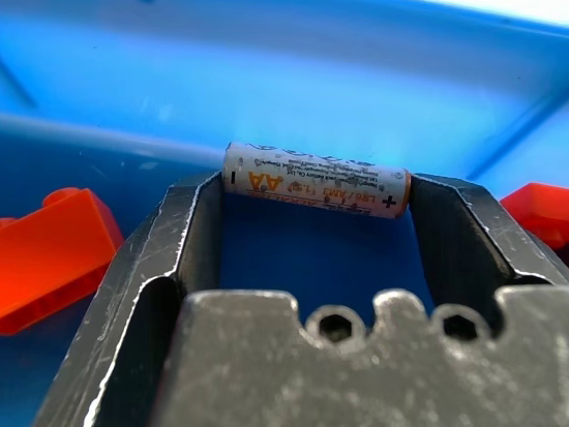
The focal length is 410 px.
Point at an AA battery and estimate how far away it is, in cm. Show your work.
Location: (316, 192)
Opposite edges: (223, 165), (408, 195)
Apparent size = sqrt((408 - 223)^2 + (195 - 165)^2) = 187 px
True size ≈ 4.6 cm
Distance from the camera = focal length * true size / apparent size = 410 * 4.6 / 187 = 10.1 cm
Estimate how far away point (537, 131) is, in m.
0.094
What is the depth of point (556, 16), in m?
0.068
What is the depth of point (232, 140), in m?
0.111
